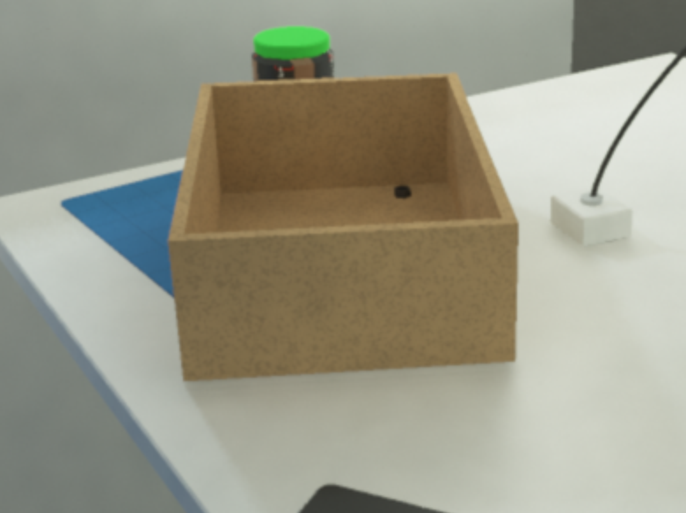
The distance between the lens and point column 270, row 406 is ninety-three centimetres.
Of the two, point column 53, row 0 and point column 507, row 317, the farther is point column 53, row 0.
Of point column 444, row 318 and point column 240, row 88, the camera is closer to point column 444, row 318.
Between point column 474, row 238 and point column 271, row 92, the one that lies farther from the camera is point column 271, row 92.
